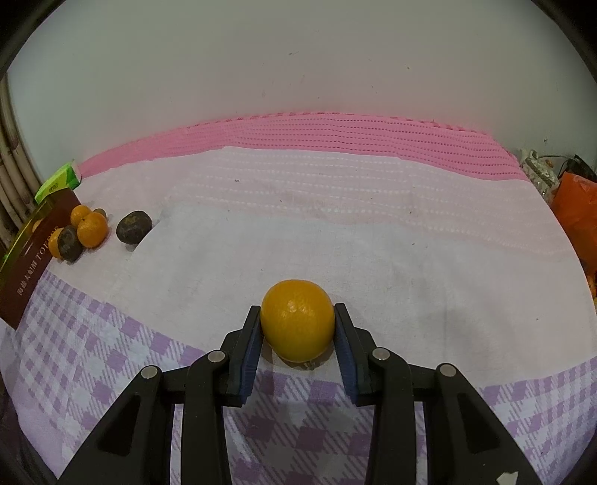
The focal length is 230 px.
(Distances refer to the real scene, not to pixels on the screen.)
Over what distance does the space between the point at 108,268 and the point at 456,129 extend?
0.519 meters

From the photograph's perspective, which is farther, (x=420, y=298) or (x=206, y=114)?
(x=206, y=114)

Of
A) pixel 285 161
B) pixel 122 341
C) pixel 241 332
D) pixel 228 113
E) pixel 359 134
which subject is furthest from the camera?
pixel 228 113

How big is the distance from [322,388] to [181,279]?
0.373ft

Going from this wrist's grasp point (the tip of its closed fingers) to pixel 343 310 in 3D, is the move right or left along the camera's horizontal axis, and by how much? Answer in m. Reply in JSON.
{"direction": "right", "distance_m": 0.020}

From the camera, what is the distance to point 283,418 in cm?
8.7

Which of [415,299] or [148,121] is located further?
[148,121]

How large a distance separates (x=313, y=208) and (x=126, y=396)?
0.561 feet

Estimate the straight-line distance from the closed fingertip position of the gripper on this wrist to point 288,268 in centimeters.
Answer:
3.1

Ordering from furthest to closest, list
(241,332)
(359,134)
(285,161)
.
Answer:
(359,134) > (285,161) > (241,332)

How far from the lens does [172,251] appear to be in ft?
0.529

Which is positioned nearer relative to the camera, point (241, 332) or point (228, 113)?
point (241, 332)

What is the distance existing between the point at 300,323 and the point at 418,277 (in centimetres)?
8.5

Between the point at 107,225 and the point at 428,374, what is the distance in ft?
0.958

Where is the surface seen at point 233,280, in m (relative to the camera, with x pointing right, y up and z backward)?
(-0.040, -0.018, -0.141)

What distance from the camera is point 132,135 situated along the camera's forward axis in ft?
1.405

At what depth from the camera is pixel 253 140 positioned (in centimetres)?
29.6

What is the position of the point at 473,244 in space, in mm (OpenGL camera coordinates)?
(140, 7, -142)

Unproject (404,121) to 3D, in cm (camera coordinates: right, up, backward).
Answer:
(17.5, 21.4, -29.9)

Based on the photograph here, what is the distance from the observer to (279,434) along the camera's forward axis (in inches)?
3.21

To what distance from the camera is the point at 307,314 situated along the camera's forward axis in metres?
0.090

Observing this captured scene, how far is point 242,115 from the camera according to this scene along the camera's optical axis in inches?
15.03

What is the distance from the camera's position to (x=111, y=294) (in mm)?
137

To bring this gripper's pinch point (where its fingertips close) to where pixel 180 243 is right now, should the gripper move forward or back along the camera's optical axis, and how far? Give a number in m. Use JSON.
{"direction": "forward", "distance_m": 0.037}

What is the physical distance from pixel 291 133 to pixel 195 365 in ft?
1.036

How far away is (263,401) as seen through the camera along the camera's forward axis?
0.093 m

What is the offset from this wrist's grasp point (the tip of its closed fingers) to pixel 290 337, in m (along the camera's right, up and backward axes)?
(-0.004, 0.002, 0.041)
